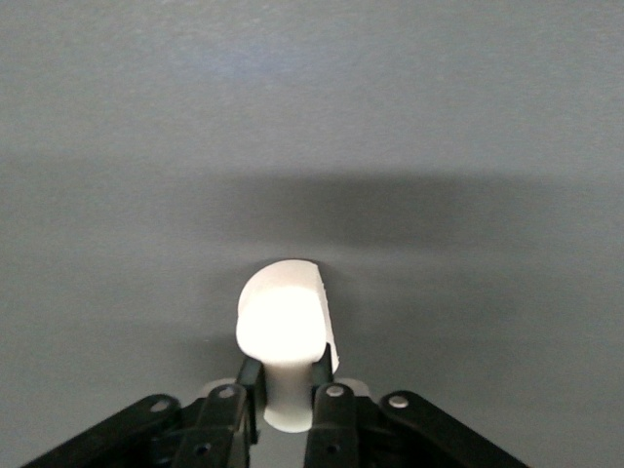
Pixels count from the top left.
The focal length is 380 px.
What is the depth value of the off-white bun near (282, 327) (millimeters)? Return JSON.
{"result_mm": 133}
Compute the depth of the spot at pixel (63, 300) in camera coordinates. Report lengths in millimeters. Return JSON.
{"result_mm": 171}
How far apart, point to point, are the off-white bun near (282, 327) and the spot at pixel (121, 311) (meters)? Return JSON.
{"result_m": 0.087}
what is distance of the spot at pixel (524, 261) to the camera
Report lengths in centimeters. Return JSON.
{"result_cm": 16.4}
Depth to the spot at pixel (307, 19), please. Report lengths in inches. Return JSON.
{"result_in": 5.4}
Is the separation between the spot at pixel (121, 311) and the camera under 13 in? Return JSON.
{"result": true}
